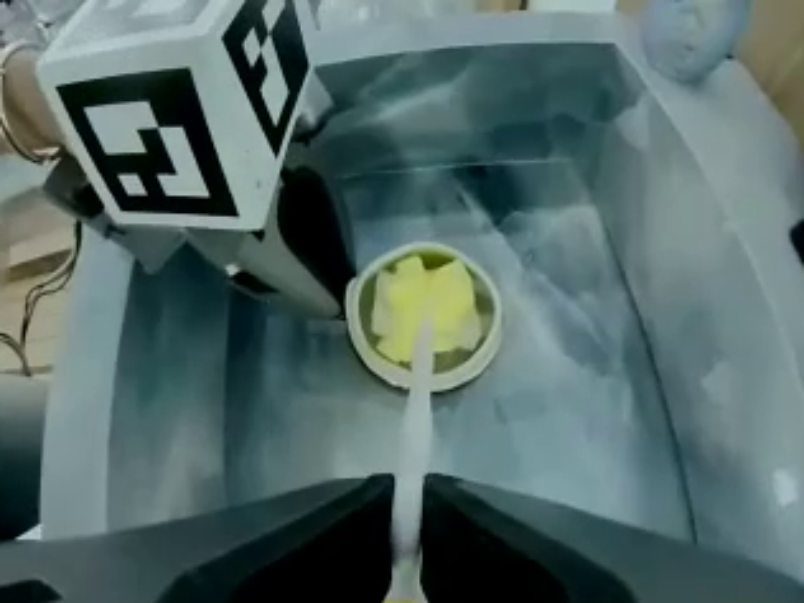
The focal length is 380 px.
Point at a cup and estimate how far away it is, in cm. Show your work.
Pixel: (477, 360)
Endpoints: (344, 316), (502, 316)
Span in pixels = 502 − 344 = 158 px
Actual span ≈ 9.5 cm
Distance from the camera = focal length × actual span ÷ span in pixels = 380 × 9.5 ÷ 158 = 22.8 cm
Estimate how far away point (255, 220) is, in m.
0.121
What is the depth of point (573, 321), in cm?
29.7
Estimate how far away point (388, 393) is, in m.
0.272
